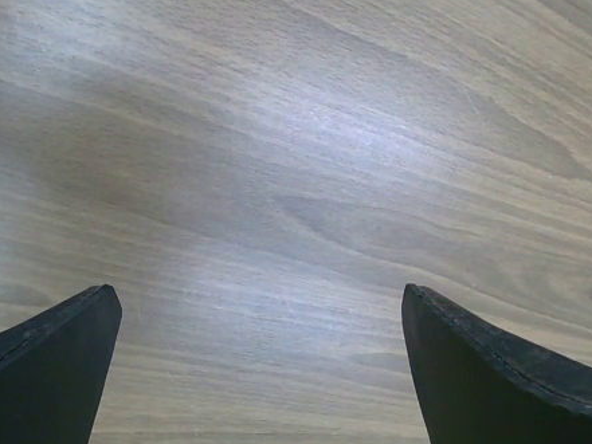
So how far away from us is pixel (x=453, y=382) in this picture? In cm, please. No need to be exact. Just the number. 11
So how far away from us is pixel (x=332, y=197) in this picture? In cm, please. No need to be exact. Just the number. 25
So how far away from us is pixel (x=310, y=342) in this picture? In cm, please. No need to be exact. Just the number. 26
